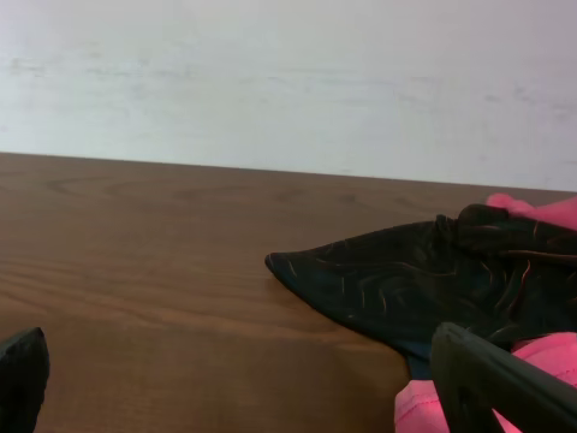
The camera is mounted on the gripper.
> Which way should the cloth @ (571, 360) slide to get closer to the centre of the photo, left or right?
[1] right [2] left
[2]
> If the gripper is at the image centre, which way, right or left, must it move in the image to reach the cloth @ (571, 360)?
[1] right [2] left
[1]
